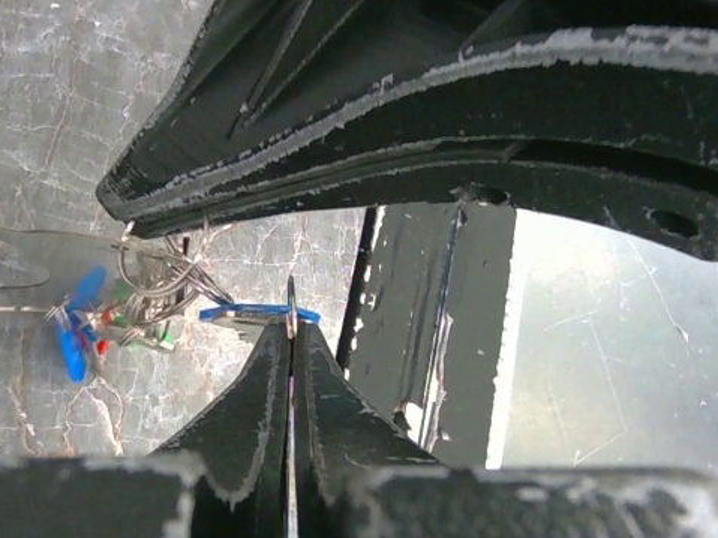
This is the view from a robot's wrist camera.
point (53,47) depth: 0.337m.
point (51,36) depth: 0.337m.
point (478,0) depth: 0.113m.
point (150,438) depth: 0.329m.
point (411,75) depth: 0.099m.
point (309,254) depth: 0.397m.
